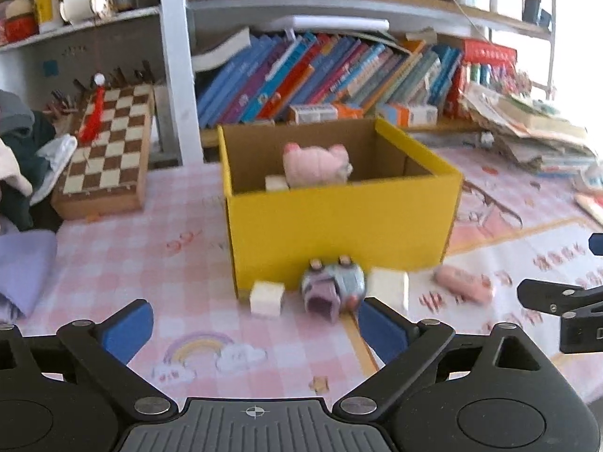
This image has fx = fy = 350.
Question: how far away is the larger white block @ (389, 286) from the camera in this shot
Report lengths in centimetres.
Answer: 31.7 cm

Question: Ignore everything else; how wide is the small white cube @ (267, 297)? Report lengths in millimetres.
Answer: 31 mm

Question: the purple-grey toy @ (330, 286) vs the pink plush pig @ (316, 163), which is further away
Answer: the pink plush pig

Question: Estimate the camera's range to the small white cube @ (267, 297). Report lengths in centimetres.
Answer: 31.8 cm

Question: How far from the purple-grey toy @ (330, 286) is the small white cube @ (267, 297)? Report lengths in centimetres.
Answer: 5.9 cm

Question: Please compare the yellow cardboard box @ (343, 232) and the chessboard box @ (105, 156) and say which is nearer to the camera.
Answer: the yellow cardboard box

